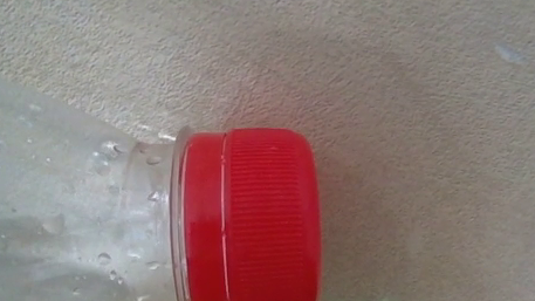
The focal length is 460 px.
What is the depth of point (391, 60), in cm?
7.8
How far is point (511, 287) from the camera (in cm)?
9.7
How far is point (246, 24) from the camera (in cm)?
7.7
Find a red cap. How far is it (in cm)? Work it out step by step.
Pixel: (252, 237)
Opposite edges: (184, 232), (318, 225)
Size in pixels = sqrt((318 - 184)^2 + (232 - 225)^2) = 134 px
True size ≈ 2.0 cm
Distance from the camera = focal length * true size / size in pixels = 460 * 2.0 / 134 = 6.9 cm
